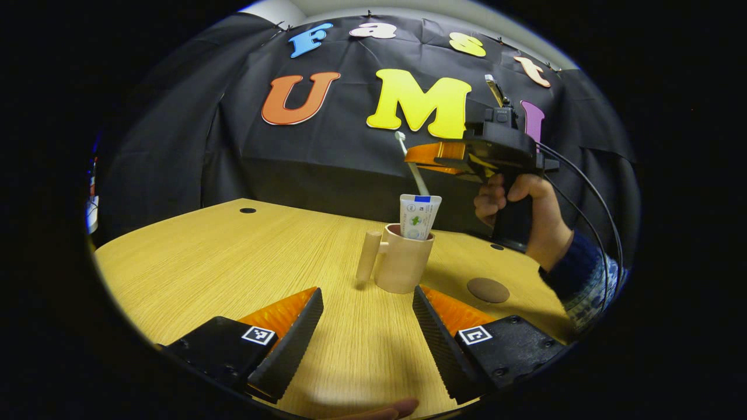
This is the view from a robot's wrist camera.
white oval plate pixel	Not visible.
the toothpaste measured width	4cm.
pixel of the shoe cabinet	Not found.
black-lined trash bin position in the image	No black-lined trash bin in this image.
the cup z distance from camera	22cm.
